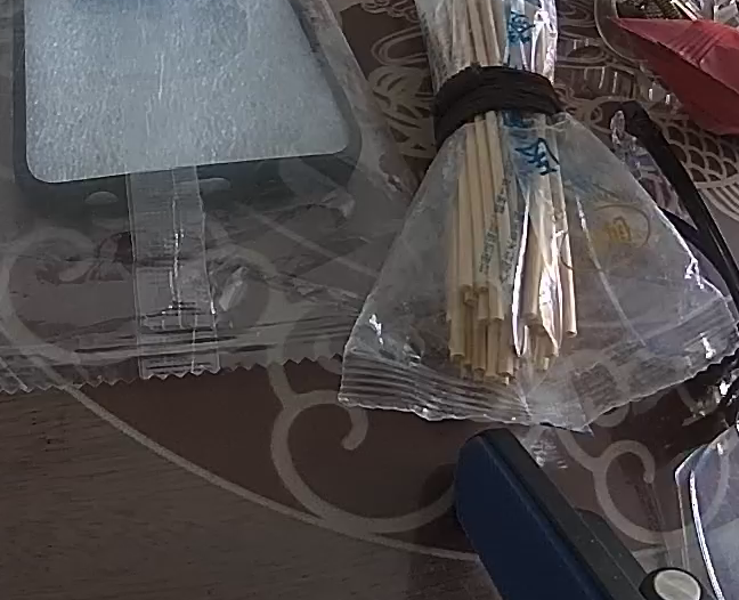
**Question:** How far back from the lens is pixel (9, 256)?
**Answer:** 12.5 centimeters

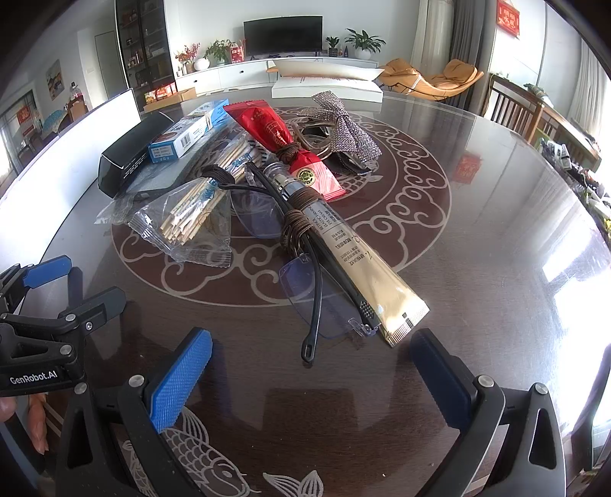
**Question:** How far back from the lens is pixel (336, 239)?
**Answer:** 10.9 centimeters

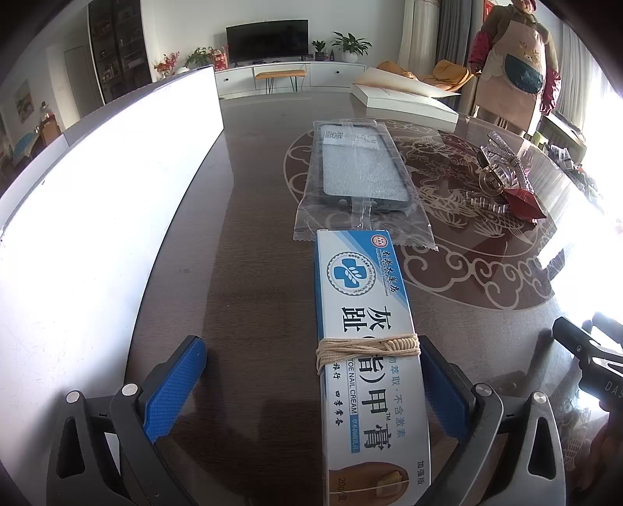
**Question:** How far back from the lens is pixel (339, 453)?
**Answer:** 6.2 centimeters

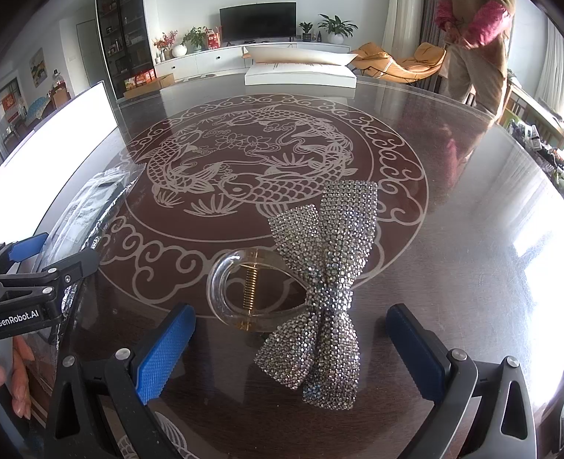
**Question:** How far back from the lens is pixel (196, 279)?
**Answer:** 13.5 centimeters

